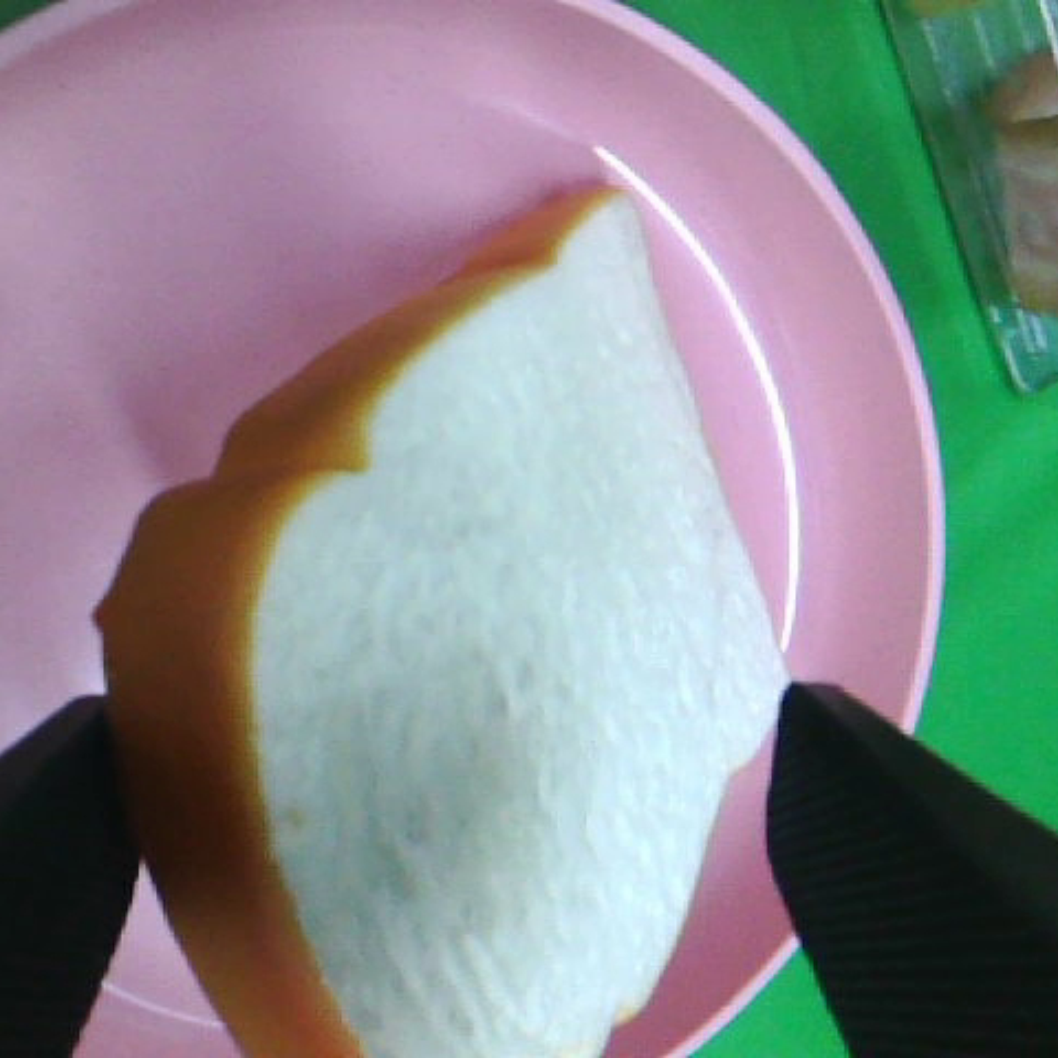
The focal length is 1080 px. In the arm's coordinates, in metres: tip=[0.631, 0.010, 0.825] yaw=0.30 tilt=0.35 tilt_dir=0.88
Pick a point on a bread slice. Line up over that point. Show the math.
Bread slice: pixel (408, 898)
Spot straight below the gripper: (308, 575)
Offset right in the image ~ -0.008 m (measured in the arm's xy plane; from this camera angle, the point appears right of the landing spot)
Offset up in the image ~ -0.007 m
Image right, in the arm's axes = (cos(yaw), sin(yaw)) = (cos(0.30), sin(0.30)) = (0.955, 0.296)
Image up, in the arm's axes = (-sin(yaw), cos(yaw)) = (-0.296, 0.955)
Move = offset right * image right + offset up * image up = -0.008 * (0.955, 0.296) + (-0.007) * (-0.296, 0.955) = (-0.006, -0.009) m
Target = tip + move = (0.631, 0.010) + (-0.006, -0.009) = (0.625, 0.001) m
Length of the move = sqrt((-0.006)**2 + (-0.009)**2) = 0.011 m
Lined up already (within 0.02 m)? 0.011 < 0.02, so yes
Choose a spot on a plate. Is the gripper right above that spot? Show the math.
Plate: pixel (23, 309)
Spot straight below the gripper: (308, 575)
Offset right in the image ~ -0.046 m
Offset up in the image ~ 0.048 m
Image right, in the arm's axes = (cos(yaw), sin(yaw)) = (cos(0.30), sin(0.30)) = (0.955, 0.296)
Image up, in the arm's axes = (-sin(yaw), cos(yaw)) = (-0.296, 0.955)
Move = offset right * image right + offset up * image up = -0.046 * (0.955, 0.296) + 0.048 * (-0.296, 0.955) = (-0.058, 0.032) m
Target = tip + move = (0.631, 0.010) + (-0.058, 0.032) = (0.573, 0.042) m
Length of the move = sqrt((-0.058)**2 + 0.032**2) = 0.066 m
Lined up (within 0.02 m)? 0.066 >= 0.02, so no
